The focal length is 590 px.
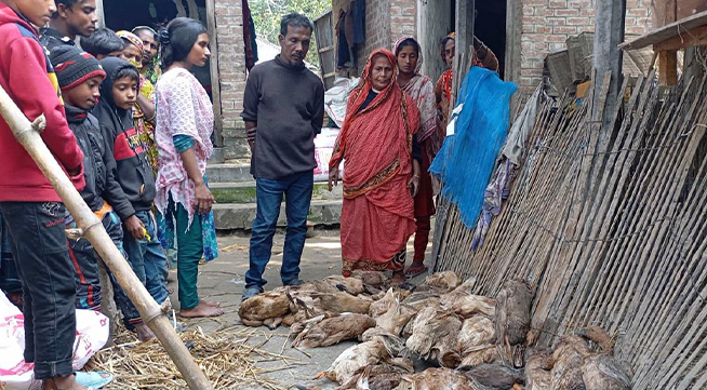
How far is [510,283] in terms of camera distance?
3.60 m

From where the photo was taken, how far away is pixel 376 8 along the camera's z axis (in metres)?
9.10

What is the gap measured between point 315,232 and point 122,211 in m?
4.06

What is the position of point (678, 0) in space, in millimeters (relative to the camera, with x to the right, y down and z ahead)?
(1498, -898, 2696)

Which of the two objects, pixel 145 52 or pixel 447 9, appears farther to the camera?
pixel 447 9

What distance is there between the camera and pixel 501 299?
3509 mm

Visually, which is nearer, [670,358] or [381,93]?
[670,358]

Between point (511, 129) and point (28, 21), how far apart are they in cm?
297

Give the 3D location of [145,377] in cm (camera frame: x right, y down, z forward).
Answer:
(-112, 98, 324)

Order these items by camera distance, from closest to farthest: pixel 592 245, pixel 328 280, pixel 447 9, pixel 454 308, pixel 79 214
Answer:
pixel 79 214
pixel 592 245
pixel 454 308
pixel 328 280
pixel 447 9

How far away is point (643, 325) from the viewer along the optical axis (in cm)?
272

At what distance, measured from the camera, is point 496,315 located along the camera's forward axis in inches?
137

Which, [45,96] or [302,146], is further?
[302,146]

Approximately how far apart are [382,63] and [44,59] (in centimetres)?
277

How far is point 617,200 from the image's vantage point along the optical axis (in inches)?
122

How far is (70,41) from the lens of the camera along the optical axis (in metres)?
3.56

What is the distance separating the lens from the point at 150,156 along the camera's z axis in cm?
429

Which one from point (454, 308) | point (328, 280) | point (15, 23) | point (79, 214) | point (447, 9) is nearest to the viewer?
point (79, 214)

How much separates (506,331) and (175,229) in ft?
7.88

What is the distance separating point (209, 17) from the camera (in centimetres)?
812

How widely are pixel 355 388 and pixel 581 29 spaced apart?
15.5ft

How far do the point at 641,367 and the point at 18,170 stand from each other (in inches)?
113

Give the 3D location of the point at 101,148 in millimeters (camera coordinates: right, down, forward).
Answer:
(-1416, -261, 3363)
